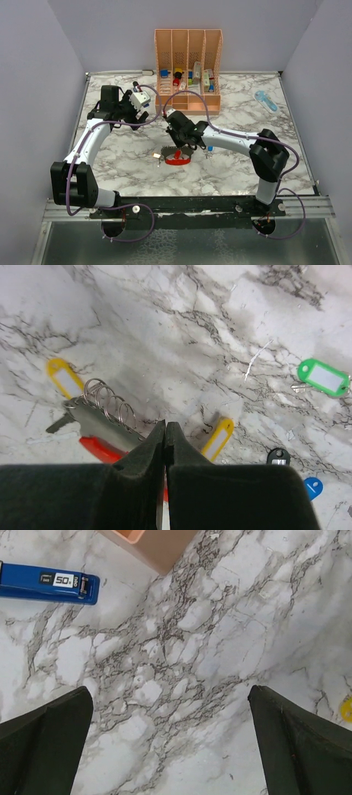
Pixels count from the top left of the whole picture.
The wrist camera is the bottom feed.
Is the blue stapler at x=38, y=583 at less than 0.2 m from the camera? No
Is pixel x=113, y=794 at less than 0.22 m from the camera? No
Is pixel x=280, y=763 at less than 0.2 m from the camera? Yes
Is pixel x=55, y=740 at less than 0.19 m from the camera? Yes
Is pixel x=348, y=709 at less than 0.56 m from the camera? Yes
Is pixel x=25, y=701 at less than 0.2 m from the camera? No
